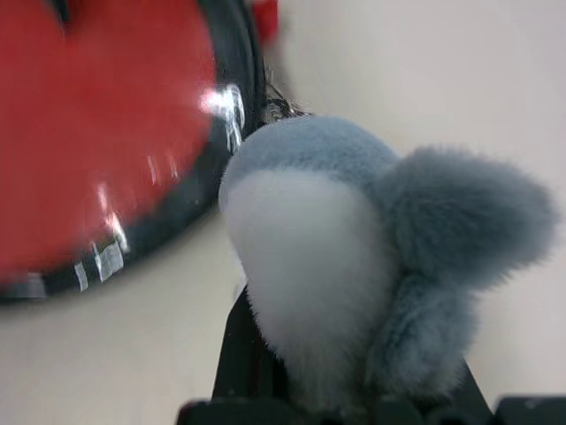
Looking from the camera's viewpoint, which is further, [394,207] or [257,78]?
[257,78]

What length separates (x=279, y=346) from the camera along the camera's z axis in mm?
63

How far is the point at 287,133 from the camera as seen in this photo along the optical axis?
0.076 m

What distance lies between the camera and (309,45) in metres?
0.187

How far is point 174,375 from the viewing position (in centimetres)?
15.4

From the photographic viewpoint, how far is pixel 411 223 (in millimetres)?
60

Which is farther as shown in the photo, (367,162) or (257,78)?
(257,78)

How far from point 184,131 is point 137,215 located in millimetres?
43

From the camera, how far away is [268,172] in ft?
0.235

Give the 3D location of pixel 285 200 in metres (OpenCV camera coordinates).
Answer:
(0.001, -0.002, 0.066)

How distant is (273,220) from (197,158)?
102 mm

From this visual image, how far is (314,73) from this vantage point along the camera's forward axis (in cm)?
18.6

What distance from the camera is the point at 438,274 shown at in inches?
2.31

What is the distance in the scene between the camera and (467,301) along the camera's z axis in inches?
2.31

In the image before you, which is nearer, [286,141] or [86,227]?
[286,141]

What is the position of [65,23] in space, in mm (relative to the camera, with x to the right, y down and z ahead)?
(-93, -82, 150)

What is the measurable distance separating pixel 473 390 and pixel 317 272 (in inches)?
1.37

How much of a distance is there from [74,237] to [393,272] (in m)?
0.133

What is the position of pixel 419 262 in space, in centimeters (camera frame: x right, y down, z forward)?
(2.4, 0.9, 6.0)

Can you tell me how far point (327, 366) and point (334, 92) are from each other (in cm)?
15.9

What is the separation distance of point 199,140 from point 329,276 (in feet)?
0.383
